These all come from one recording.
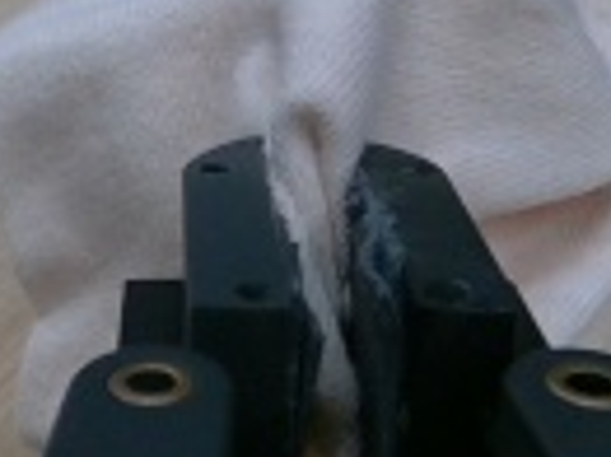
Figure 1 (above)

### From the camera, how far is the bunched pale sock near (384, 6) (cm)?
10.4 cm

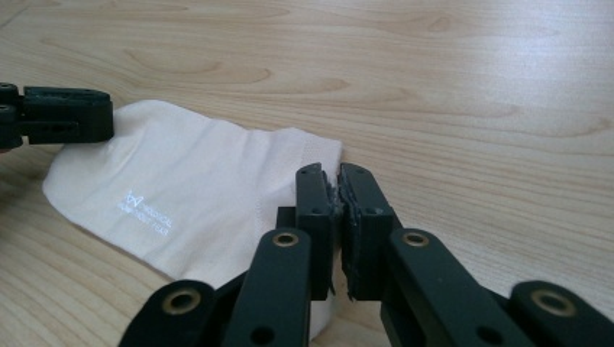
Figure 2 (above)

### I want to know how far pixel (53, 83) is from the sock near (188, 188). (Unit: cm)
19.4 cm

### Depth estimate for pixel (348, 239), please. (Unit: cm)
8.4 cm

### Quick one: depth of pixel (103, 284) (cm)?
14.4 cm

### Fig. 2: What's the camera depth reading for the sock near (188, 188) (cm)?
15.0 cm

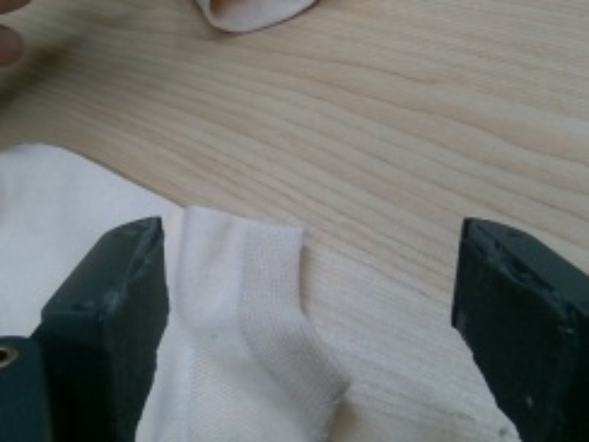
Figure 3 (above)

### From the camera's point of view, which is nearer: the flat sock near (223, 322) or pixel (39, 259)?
the flat sock near (223, 322)

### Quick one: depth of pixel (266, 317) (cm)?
15.0 cm

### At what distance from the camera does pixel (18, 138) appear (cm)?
23.3 cm

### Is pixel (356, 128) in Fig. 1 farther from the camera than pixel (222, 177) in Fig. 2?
no

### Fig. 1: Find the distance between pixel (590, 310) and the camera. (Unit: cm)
11.2 cm

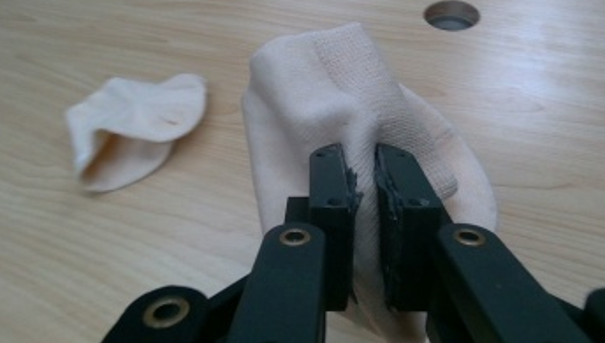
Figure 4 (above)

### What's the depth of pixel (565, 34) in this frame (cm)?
29.6 cm

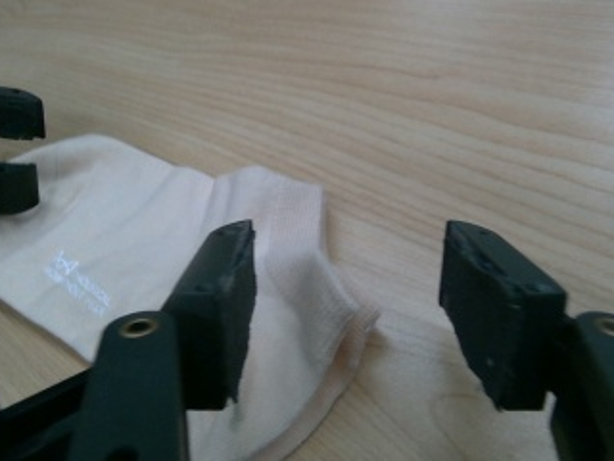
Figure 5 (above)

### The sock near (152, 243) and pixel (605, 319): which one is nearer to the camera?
pixel (605, 319)

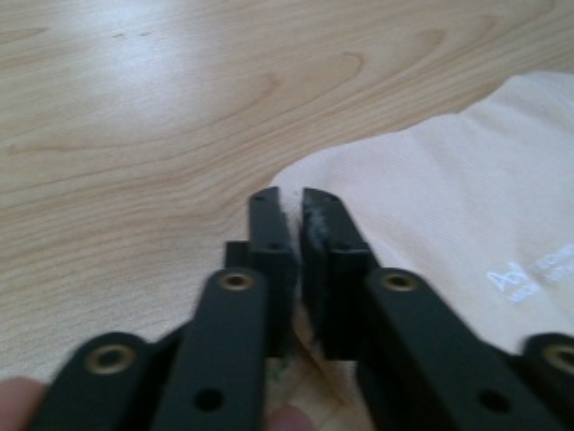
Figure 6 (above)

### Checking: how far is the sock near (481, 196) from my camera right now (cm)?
12.0 cm

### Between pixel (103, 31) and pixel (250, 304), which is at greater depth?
pixel (103, 31)

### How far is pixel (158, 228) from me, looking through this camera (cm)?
11.2 cm

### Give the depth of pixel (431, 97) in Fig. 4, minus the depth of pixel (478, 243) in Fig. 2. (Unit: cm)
15.8 cm

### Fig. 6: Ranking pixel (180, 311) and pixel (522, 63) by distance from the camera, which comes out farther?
pixel (522, 63)

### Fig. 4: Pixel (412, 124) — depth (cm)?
13.1 cm

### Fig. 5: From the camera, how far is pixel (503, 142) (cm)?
15.8 cm

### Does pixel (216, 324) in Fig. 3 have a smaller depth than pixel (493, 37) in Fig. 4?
yes

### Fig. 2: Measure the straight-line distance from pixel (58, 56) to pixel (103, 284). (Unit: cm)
23.2 cm

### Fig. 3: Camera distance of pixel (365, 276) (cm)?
16.4 cm

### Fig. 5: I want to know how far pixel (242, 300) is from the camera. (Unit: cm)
8.2 cm

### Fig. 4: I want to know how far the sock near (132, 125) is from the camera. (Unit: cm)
27.0 cm

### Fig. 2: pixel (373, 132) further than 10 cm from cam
yes

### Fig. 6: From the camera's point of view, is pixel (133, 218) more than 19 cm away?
no

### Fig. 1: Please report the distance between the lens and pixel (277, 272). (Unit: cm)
8.0 cm

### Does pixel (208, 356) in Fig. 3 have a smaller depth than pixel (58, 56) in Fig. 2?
yes

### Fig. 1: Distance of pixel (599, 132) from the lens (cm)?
11.1 cm

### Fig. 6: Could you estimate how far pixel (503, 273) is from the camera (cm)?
10.6 cm

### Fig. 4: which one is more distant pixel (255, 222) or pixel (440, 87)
pixel (440, 87)

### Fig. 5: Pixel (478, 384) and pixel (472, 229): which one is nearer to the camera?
pixel (472, 229)

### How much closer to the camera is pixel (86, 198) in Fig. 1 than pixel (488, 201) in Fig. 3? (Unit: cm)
6.9 cm

